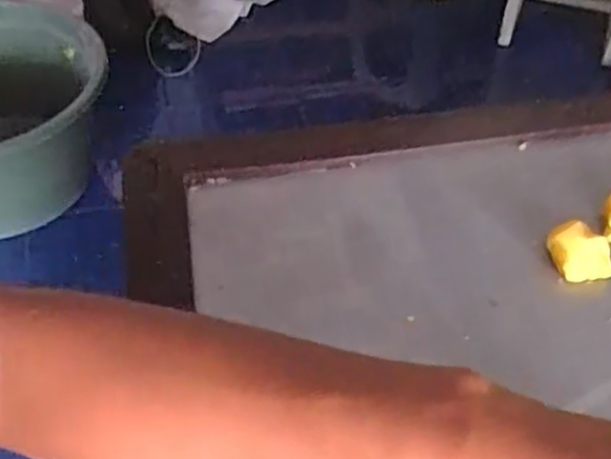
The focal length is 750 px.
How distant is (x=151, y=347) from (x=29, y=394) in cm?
5.2

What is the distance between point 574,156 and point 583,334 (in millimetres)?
151

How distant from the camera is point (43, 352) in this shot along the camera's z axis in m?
0.319

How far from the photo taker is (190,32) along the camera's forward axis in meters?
1.986

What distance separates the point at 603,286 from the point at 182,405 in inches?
10.31

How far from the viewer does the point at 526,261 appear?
17.79 inches

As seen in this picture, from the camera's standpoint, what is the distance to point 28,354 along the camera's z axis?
1.041ft

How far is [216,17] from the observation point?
2.048 metres

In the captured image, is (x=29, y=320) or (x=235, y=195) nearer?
(x=29, y=320)

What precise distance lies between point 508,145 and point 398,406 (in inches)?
10.85

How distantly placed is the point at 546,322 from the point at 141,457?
0.231 meters

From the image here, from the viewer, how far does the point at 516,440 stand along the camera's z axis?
0.943 feet

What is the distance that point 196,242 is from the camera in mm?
451

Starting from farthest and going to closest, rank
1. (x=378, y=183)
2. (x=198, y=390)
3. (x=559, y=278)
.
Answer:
(x=378, y=183), (x=559, y=278), (x=198, y=390)

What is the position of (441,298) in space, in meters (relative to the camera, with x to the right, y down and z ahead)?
(0.079, 0.040, 0.431)

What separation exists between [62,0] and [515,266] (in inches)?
53.26

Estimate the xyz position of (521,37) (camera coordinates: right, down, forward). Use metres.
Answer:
(0.568, -0.505, 1.946)

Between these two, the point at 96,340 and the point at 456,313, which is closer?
the point at 96,340

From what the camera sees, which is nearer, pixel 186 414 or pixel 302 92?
pixel 186 414

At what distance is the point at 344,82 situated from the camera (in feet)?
7.463

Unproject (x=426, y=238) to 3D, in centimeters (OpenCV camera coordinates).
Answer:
(7.5, 0.6, 46.2)

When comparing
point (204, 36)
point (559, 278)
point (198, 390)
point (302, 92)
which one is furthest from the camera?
point (302, 92)

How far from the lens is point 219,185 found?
1.623ft
